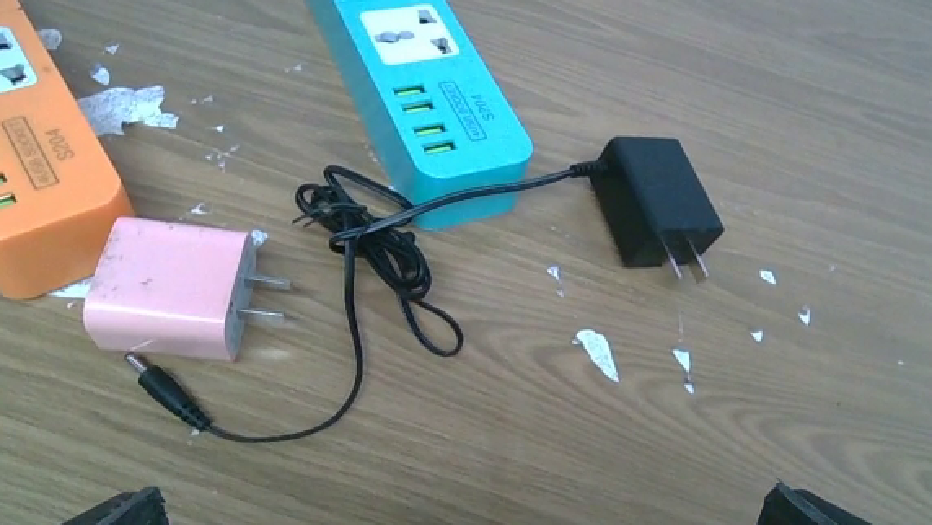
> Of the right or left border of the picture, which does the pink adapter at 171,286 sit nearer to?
left
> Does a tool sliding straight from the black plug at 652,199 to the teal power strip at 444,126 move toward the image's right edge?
no
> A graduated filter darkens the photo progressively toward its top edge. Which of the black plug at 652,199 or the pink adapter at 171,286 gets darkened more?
the black plug
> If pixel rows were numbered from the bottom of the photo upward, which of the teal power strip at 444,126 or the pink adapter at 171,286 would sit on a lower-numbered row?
the pink adapter
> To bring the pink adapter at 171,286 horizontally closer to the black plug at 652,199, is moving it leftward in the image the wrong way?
yes
